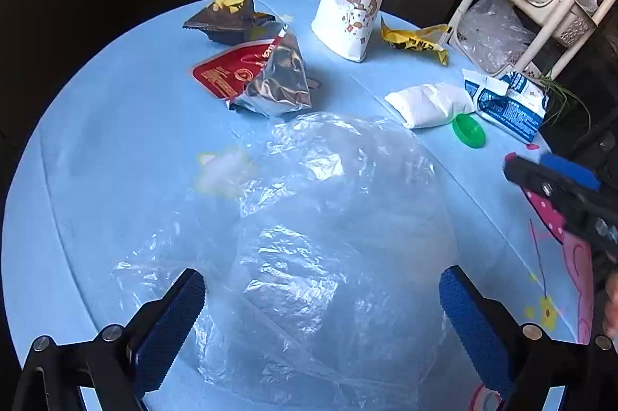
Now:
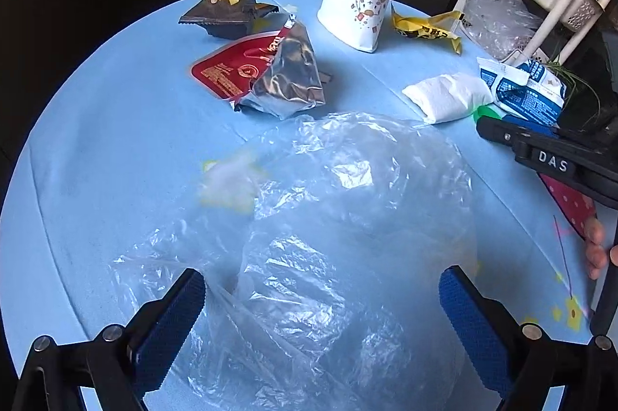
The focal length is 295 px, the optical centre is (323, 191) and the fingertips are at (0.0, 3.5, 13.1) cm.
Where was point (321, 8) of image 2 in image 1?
[315, 19]
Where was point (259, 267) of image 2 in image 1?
[253, 257]
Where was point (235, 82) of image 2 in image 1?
[231, 84]
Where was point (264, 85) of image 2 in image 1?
[255, 88]
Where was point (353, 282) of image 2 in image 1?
[336, 258]
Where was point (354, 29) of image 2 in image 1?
[344, 40]
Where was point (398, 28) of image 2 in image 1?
[386, 40]
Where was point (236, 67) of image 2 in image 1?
[233, 70]
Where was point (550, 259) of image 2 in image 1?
[524, 260]
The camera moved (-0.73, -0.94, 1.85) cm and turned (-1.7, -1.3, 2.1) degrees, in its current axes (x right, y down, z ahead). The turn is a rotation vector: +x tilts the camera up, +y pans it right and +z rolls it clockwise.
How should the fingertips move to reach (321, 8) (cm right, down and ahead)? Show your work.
In image 1: (315, 19)
Lens distortion: too large to triangulate
Estimated depth ≈ 25.2 cm
Right of the camera ≈ -0.2 cm
Down from the camera ≈ -18.2 cm
Offset = (right, down, depth) − fingertips = (-0.2, -18.2, 25.2) − (0.0, 3.5, 13.1) = (-0.2, -21.7, 12.1) cm
Would the fingertips close on that exact spot? no
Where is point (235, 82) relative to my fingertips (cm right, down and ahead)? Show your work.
In image 1: (231, 84)
Lens distortion: small
Without the rotation = (231, 84) rotated by (1.7, 1.3, -2.1) degrees = (233, 78)
Shift in y = 78 − 82 = -4 px, too small to triangulate
Estimated depth ≈ 17.5 cm
Right of the camera ≈ -5.7 cm
Down from the camera ≈ -7.1 cm
Offset = (right, down, depth) − fingertips = (-5.7, -7.1, 17.5) − (0.0, 3.5, 13.1) = (-5.7, -10.6, 4.4) cm
Would the fingertips close on that exact spot? no
